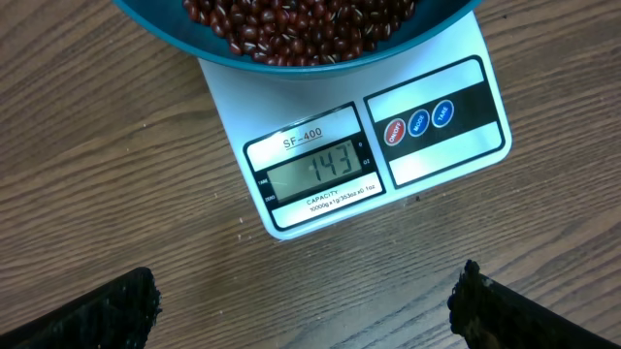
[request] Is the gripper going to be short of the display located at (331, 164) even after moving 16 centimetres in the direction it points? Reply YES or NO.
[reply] NO
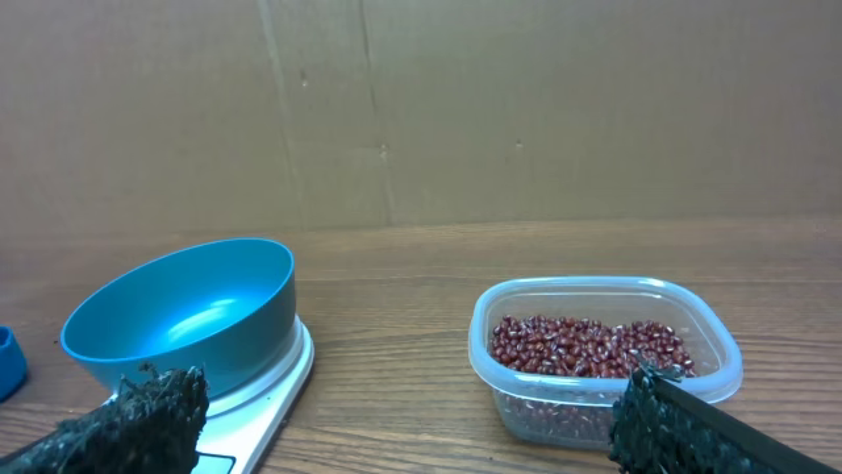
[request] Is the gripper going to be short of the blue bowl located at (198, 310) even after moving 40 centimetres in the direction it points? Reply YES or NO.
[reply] NO
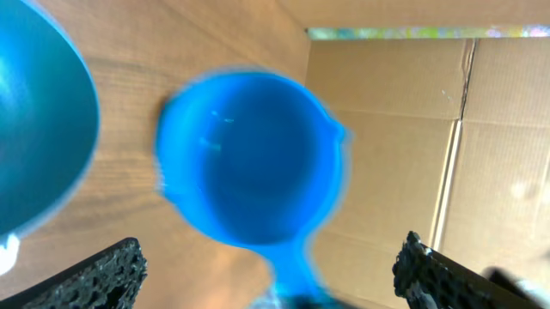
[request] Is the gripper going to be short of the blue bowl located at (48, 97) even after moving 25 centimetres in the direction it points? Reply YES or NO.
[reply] NO
